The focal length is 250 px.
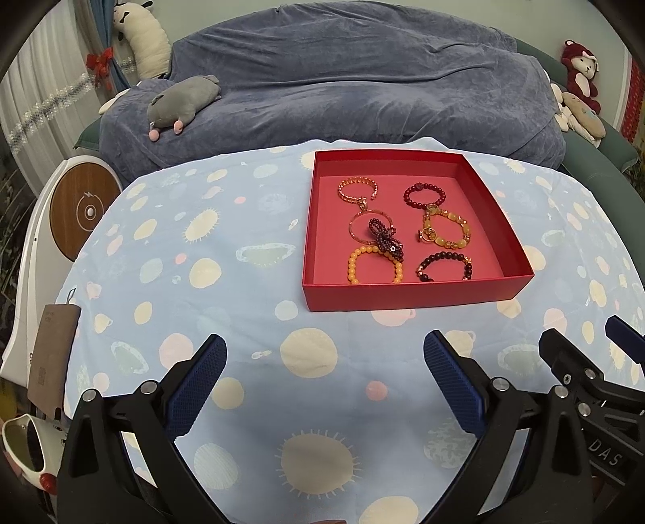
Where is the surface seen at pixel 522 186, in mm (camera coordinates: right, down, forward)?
(397, -150, 358)

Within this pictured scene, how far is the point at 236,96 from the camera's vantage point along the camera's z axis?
98.3 centimetres

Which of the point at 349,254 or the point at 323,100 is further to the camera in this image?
the point at 323,100

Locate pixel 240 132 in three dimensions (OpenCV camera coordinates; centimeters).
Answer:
(-30.7, -48.4, 79.8)

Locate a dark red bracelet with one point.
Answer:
(425, 195)

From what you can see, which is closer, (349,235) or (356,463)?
(356,463)

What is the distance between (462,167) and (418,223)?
0.144 meters

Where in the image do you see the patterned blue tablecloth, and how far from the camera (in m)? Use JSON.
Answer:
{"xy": [242, 322], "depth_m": 0.246}

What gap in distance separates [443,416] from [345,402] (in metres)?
0.092

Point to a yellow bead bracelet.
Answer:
(375, 265)

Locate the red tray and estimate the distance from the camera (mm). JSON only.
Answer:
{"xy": [407, 296], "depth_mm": 218}

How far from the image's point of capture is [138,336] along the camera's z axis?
23.7cm

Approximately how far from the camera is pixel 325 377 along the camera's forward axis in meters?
0.207

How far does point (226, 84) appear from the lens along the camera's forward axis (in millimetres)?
1025

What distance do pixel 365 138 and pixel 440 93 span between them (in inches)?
19.78

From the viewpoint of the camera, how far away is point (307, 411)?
7.41 inches

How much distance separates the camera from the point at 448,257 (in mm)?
270

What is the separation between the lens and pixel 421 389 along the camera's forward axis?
190 millimetres

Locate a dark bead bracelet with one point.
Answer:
[446, 266]

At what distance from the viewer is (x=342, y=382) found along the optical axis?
20.2cm

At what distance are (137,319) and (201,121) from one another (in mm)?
904

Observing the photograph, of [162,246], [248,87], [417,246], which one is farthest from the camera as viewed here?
[248,87]
